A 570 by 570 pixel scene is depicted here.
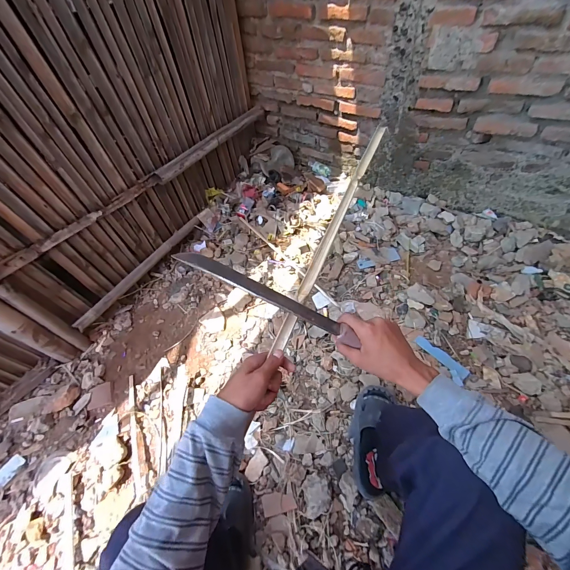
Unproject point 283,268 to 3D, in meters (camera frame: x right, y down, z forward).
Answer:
(-0.009, -0.080, 1.333)

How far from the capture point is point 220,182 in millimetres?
1637

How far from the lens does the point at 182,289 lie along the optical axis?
4.371 feet

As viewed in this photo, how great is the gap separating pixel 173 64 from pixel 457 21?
3.585 ft

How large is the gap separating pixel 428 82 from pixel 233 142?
101.1cm

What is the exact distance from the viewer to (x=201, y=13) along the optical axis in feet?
3.869

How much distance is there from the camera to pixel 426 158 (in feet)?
4.576

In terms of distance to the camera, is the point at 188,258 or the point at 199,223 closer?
the point at 188,258

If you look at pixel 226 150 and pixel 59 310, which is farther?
pixel 226 150

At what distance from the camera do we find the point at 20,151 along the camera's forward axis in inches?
33.90

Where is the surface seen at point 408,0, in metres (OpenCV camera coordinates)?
(0.453, -1.044, 1.030)

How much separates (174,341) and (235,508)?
655mm

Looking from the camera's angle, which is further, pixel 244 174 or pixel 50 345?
pixel 244 174

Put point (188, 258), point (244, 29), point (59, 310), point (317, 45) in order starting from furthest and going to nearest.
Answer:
point (244, 29) > point (317, 45) > point (59, 310) > point (188, 258)

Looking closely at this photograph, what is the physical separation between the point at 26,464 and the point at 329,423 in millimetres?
1054

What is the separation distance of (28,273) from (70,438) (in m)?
0.596

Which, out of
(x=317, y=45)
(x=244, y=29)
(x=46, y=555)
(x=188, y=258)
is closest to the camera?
(x=188, y=258)

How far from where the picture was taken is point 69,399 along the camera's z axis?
106.1 cm

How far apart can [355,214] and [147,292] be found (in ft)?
3.743

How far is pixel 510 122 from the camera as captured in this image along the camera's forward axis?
1.177 m

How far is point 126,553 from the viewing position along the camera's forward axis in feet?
0.977

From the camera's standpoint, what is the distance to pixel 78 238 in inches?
42.10

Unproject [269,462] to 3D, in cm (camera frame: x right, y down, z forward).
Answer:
(-4.9, 56.3, 88.7)
